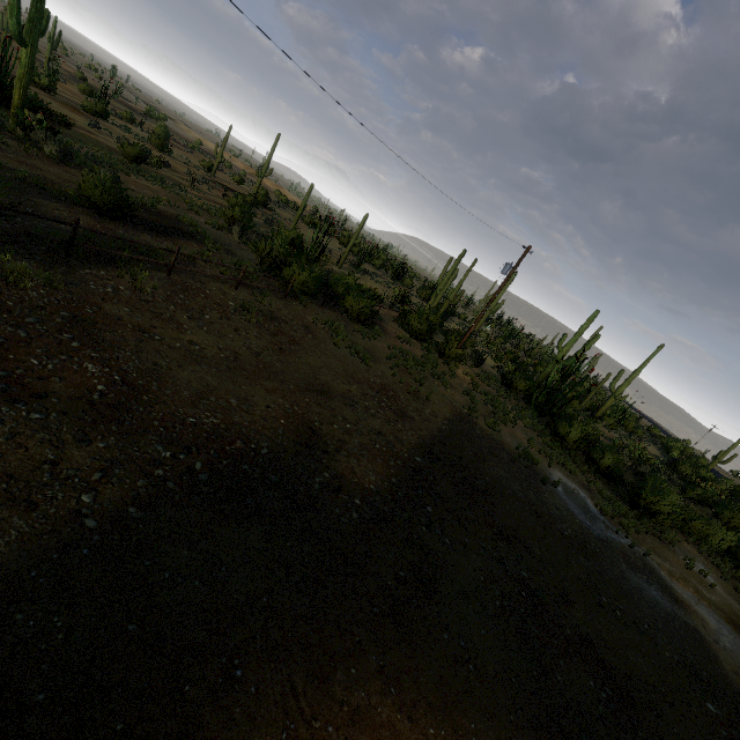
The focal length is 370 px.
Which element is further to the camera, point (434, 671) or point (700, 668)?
point (700, 668)

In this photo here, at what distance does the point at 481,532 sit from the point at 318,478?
4.20m

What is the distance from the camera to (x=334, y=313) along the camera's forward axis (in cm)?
1789

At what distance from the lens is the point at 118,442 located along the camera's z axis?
5.05m

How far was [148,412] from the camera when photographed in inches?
232

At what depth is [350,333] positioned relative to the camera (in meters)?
16.7

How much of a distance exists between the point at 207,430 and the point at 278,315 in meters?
7.81

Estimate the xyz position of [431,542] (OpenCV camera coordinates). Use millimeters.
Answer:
(1178, 3292, 7047)

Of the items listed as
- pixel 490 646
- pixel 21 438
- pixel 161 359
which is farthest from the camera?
pixel 161 359

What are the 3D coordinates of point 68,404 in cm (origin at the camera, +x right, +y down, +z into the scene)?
(-428, 48, 525)

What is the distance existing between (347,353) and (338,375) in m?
2.38

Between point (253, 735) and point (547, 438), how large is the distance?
19.3 meters

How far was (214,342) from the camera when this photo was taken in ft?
30.1

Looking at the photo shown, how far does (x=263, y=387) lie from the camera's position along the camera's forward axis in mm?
8523

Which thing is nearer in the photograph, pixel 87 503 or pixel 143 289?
pixel 87 503

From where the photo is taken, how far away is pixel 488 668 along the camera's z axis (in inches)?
207

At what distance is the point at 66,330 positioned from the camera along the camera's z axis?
6.68 meters

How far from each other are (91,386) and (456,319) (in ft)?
178

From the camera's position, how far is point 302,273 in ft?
50.9

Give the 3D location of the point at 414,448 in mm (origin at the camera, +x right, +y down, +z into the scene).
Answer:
(1249, 2190, 10383)

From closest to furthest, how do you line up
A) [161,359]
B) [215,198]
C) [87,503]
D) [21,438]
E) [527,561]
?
1. [87,503]
2. [21,438]
3. [161,359]
4. [527,561]
5. [215,198]

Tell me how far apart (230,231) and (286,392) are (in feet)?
58.3

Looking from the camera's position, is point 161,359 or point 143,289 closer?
point 161,359
